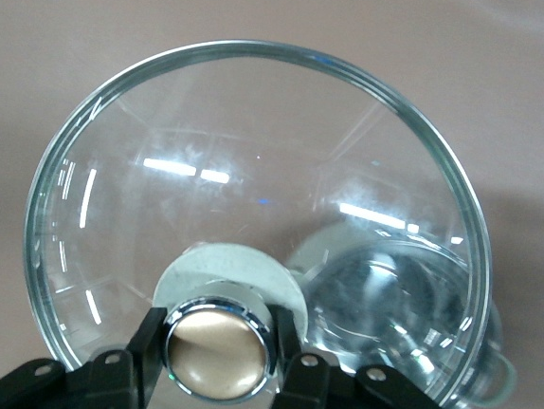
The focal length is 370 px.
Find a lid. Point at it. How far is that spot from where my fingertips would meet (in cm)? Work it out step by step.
Where the fingertips would meet: pixel (220, 341), depth ≈ 16.4 cm
Lid: pixel (264, 146), depth ≈ 44.1 cm
Forward = object depth - fingertip depth = 44.1 - 16.4 = 27.7 cm
Right of the fingertips ≈ 3.6 cm
Down from the fingertips ≈ -12.9 cm
Straight-line distance = sqrt(forward^2 + right^2 + down^2) = sqrt(27.7^2 + 3.6^2 + (-12.9)^2) = 30.8 cm
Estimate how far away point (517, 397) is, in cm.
54.1
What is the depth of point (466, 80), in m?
0.487
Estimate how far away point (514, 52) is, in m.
0.478
